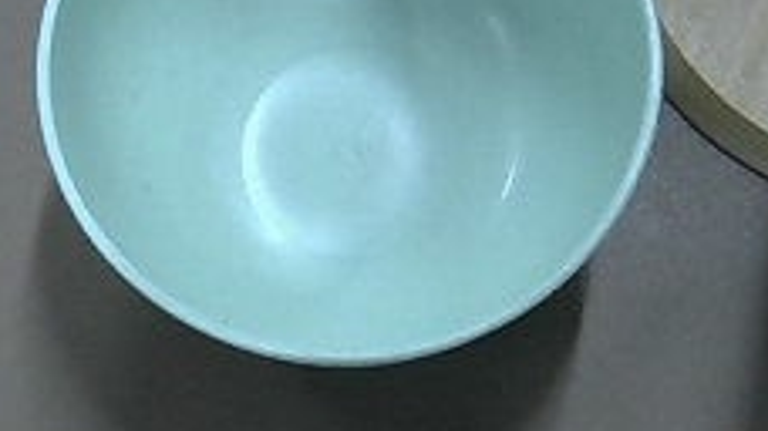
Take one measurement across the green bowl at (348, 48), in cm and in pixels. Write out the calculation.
True span ≈ 13.2 cm
Opposite edges: (38, 72), (658, 72)
Span in the image = 658 - 38 = 620 px
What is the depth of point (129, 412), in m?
0.378
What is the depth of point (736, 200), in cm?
38.1
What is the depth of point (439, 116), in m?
0.378
